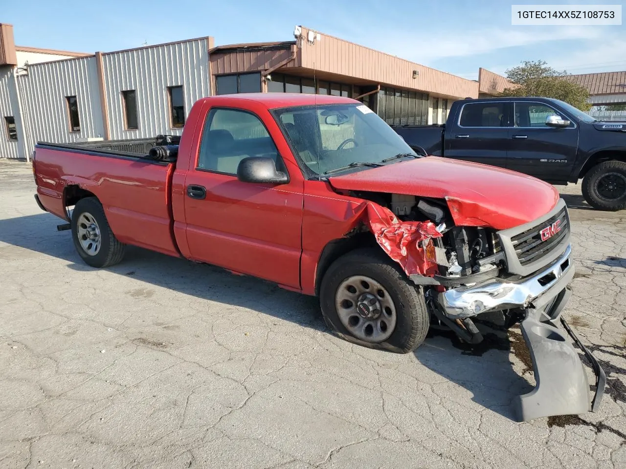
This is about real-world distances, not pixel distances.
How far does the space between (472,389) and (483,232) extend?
40.4 inches

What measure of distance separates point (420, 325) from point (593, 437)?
1.17m

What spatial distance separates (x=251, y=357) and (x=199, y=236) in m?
1.36

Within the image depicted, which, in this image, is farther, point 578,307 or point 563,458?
point 578,307

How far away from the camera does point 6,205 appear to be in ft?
33.1

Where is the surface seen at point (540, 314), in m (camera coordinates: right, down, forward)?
(1.57, 0.55, 3.35)

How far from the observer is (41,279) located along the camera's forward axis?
537cm

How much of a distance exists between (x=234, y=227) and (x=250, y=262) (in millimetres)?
330

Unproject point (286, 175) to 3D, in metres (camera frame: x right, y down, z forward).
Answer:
(-0.20, -0.46, 3.79)

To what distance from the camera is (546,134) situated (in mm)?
8734

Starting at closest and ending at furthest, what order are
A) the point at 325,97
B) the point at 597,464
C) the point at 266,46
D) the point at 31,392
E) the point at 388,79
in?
the point at 597,464, the point at 31,392, the point at 325,97, the point at 266,46, the point at 388,79

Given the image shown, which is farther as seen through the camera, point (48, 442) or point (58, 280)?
point (58, 280)

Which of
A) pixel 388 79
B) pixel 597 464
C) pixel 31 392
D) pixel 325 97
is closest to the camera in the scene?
pixel 597 464

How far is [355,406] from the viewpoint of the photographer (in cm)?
297

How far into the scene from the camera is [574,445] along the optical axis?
2580 millimetres

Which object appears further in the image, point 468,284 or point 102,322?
point 102,322

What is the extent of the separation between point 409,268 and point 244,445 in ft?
4.92

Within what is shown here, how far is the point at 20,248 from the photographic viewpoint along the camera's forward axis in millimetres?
6703

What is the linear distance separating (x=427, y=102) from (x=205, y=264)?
25.9 meters

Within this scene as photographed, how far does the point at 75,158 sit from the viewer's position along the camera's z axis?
18.3 feet

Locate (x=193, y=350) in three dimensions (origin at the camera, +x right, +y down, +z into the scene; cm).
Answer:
(-90, 88, 369)

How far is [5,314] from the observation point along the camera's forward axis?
14.4 feet

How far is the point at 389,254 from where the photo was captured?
3.25 meters
